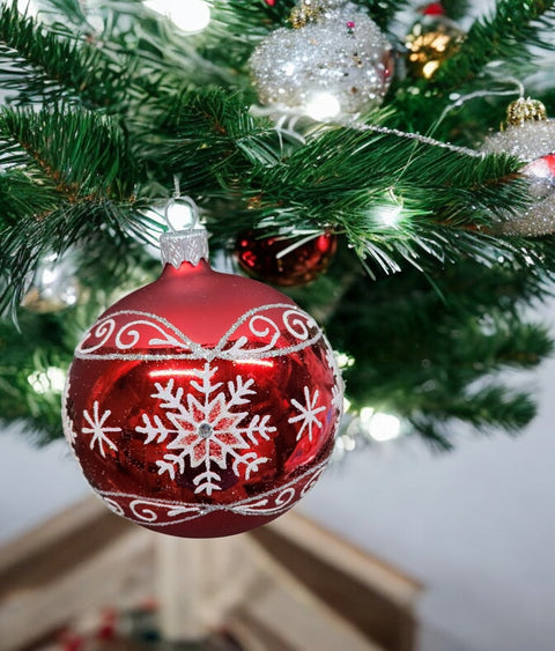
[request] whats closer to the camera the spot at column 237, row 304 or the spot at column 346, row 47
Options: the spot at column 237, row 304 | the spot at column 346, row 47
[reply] the spot at column 237, row 304
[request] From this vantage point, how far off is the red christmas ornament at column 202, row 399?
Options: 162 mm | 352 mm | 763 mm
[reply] 352 mm
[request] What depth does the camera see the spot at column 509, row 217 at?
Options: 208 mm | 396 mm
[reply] 396 mm
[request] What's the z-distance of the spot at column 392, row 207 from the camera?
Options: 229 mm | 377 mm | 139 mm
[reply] 377 mm
